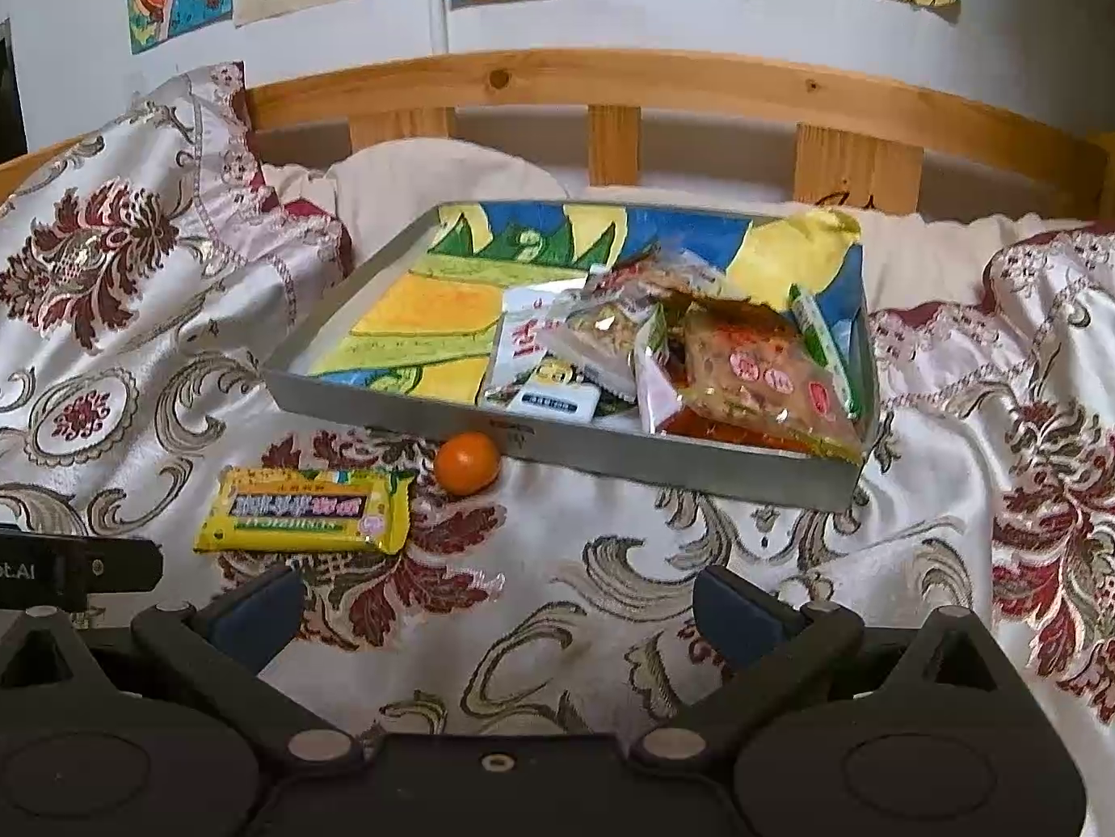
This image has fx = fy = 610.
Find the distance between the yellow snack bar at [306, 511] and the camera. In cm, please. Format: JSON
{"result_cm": 28.0}
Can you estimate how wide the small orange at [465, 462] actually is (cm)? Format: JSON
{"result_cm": 3.4}
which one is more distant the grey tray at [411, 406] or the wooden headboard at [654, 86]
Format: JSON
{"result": "wooden headboard"}
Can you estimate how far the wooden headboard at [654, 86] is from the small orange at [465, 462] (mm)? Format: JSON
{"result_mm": 382}
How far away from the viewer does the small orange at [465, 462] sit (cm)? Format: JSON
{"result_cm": 29.1}
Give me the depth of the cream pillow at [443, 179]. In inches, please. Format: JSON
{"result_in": 21.2}
